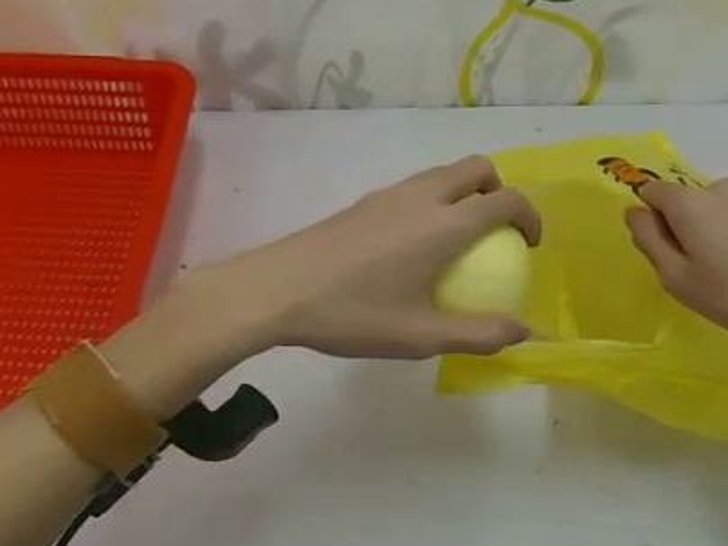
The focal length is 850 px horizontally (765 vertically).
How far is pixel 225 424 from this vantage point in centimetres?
41.1

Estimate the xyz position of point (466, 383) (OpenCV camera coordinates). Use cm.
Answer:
(5.5, 6.4, 46.8)

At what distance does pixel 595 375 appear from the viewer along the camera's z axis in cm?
48.7

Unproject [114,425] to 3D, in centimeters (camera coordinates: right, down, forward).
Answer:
(-9.9, 6.6, 35.5)

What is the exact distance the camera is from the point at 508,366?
47.4cm

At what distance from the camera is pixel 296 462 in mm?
597

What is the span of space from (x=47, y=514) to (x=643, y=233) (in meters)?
0.326

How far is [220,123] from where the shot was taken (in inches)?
30.62

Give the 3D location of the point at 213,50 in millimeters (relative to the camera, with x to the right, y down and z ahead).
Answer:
(-130, -213, 711)

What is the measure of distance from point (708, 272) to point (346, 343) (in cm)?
19.2

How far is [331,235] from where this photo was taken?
394mm

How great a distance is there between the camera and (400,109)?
2.630ft

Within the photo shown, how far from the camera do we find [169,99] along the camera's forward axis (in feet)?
2.166

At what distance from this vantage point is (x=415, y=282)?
38.7cm

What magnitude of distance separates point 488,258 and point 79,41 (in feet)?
1.526
